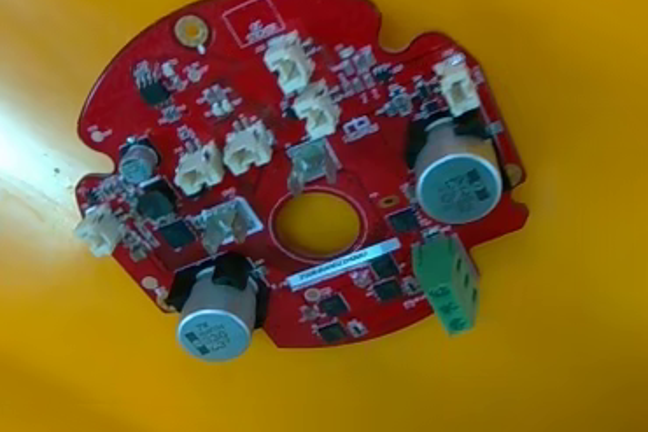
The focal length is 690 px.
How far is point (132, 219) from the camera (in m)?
0.15
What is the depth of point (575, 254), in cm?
16.0
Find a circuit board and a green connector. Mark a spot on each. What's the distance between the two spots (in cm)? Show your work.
Circuit board: pixel (205, 132), depth ~ 13.7 cm
Green connector: pixel (443, 271), depth ~ 14.6 cm
Gap in the image plane ~ 5.6 cm
Depth gap = 14.6 - 13.7 = 0.9 cm
Straight-line distance = sqrt(gap in the image plane**2 + depth gap**2) = sqrt(5.6**2 + 0.9**2) = 5.7 cm
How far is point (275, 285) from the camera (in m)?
0.16
